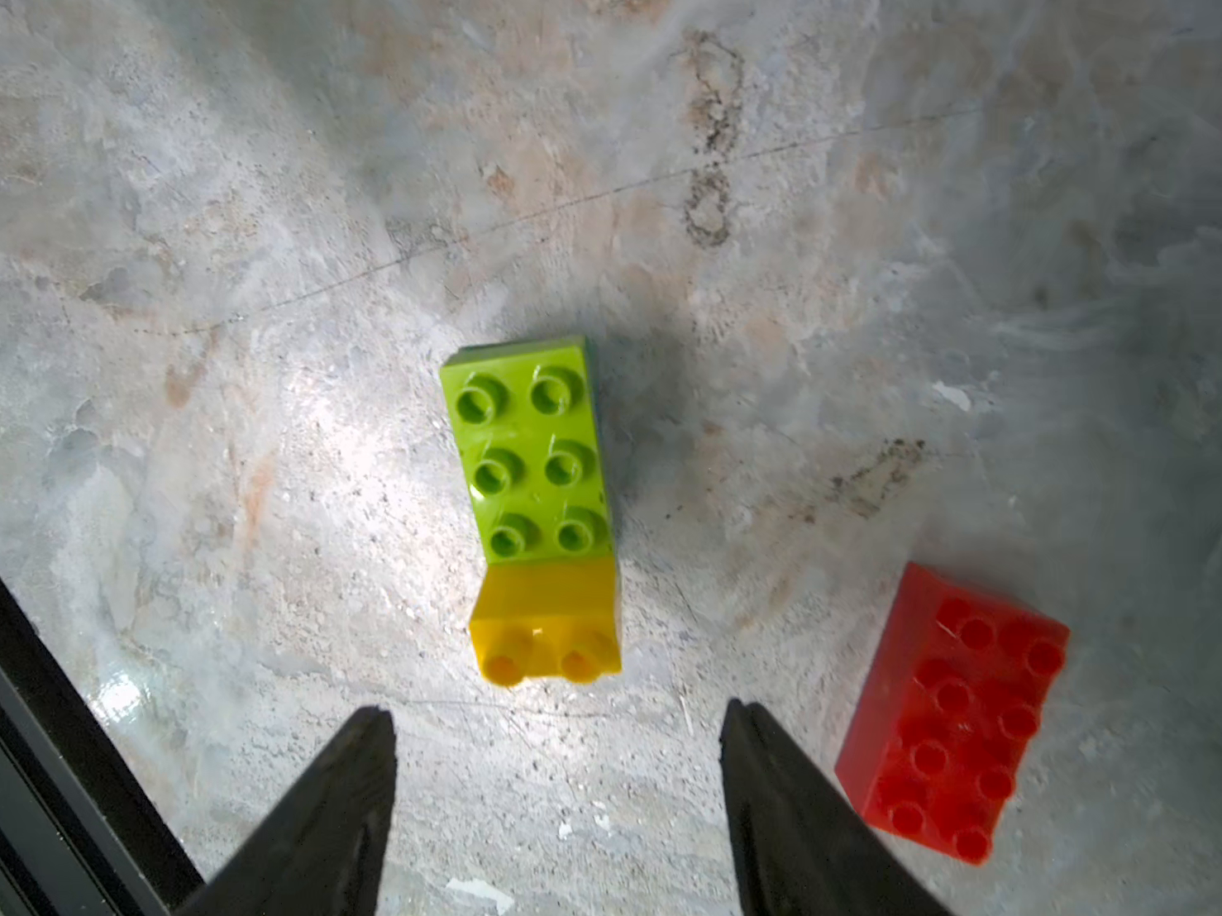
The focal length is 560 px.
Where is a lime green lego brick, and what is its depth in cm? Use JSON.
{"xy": [518, 395], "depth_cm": 11.8}
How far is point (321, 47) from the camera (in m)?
0.16
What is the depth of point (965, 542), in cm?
15.7
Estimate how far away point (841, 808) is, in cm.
7.1
